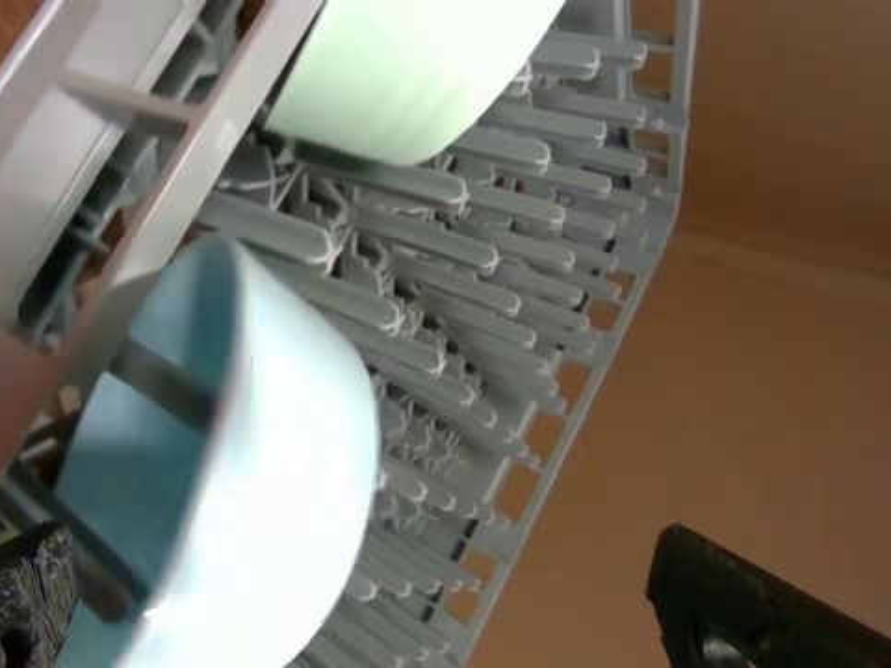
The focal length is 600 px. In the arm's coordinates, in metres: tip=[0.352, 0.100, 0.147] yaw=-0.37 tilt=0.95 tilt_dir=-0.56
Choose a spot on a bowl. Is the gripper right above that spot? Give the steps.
Bowl: pixel (270, 462)
Spot straight below the gripper: (239, 475)
Error right in the image ≈ 0.007 m
Error up in the image ≈ -0.002 m
Image right, in the arm's axes = (cos(yaw), sin(yaw)) = (cos(-0.37), sin(-0.37)) = (0.932, -0.362)
Image up, in the arm's axes = (-sin(yaw), cos(yaw)) = (0.362, 0.932)
Move = error right × image right + error up × image up = 0.007 × (0.932, -0.362) + (-0.002) × (0.362, 0.932) = (0.006, -0.004) m
Target = tip + move = (0.352, 0.100) + (0.006, -0.004) = (0.358, 0.096) m
Distance to move = √(0.006² + (-0.004)²) = 0.007 m
Lined up (within 0.02 m)? 0.007 < 0.02, so yes
